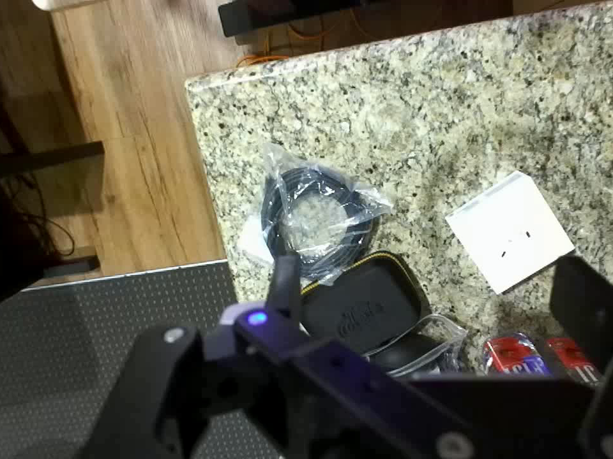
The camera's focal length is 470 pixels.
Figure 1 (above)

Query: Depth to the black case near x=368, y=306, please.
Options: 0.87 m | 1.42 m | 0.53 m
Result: 0.53 m
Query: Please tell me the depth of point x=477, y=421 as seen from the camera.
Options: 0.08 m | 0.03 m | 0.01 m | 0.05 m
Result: 0.08 m
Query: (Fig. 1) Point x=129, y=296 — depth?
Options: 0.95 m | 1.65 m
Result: 1.65 m
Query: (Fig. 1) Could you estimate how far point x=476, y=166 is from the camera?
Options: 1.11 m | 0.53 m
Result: 0.53 m
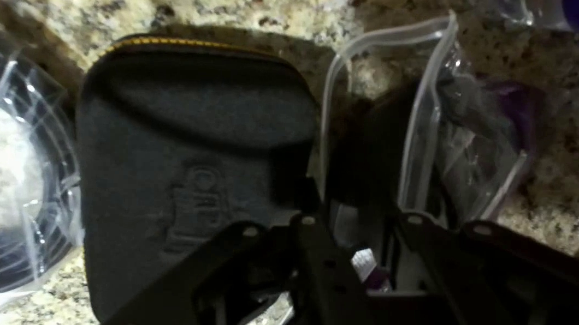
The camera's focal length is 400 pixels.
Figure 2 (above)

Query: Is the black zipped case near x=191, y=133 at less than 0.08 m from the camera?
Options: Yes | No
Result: No
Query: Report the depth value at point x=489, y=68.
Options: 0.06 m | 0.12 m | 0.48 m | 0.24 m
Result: 0.24 m
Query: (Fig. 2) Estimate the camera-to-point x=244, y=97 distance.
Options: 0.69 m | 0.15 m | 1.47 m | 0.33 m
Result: 0.15 m
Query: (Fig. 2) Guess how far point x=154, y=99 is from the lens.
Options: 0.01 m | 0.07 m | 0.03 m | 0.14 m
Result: 0.14 m
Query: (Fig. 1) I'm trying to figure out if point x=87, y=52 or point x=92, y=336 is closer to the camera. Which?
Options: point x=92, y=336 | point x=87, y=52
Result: point x=87, y=52
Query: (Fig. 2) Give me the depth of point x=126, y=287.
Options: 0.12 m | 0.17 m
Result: 0.17 m
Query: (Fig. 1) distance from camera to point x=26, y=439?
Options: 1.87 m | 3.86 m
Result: 1.87 m
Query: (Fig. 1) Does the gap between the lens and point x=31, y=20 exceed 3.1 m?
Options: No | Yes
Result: No
